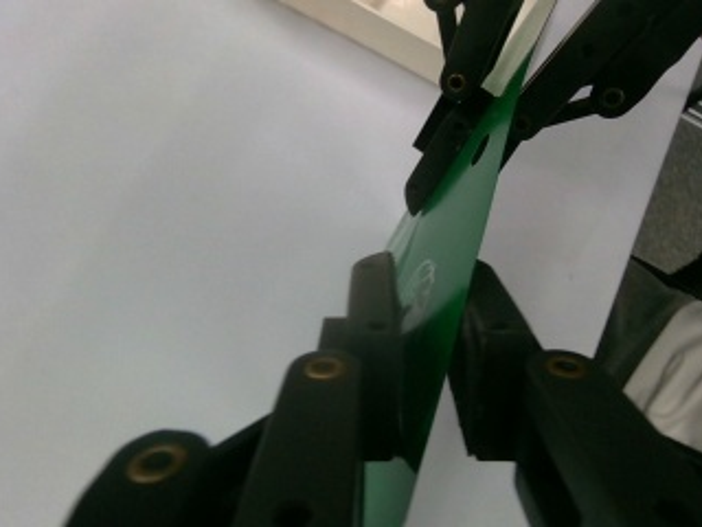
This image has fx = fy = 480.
<question>Estimate the camera's range to the point at (275, 343). Use centimeters.</question>
<answer>about 30.8 cm</answer>
<question>What's the depth to the point at (667, 321) (centimeters)?</question>
<answer>about 45.4 cm</answer>
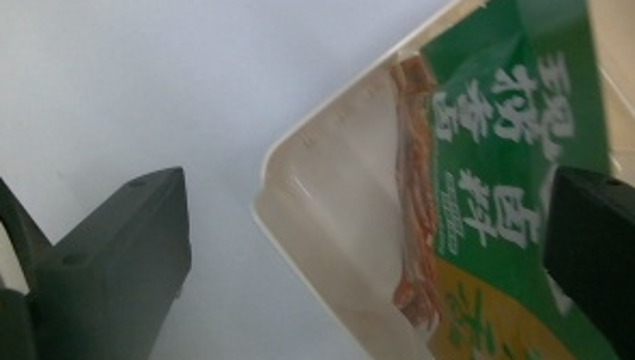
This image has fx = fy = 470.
<question>Estimate the camera's range to the packet @ (504, 164). Use centimeters.</question>
<answer>about 15.5 cm</answer>
<question>What's the depth to the point at (616, 287) (centimeters)?</question>
<answer>about 7.6 cm</answer>
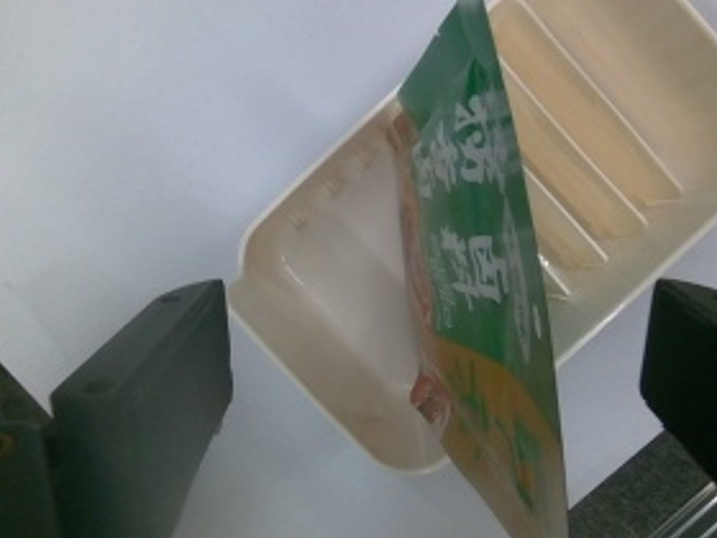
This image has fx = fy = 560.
<question>Estimate the camera's range to the tray @ (667, 96). Use centimeters.</question>
<answer>about 27.0 cm</answer>
<question>What's the depth to the packet @ (480, 288) (centimeters)?</question>
<answer>about 16.9 cm</answer>
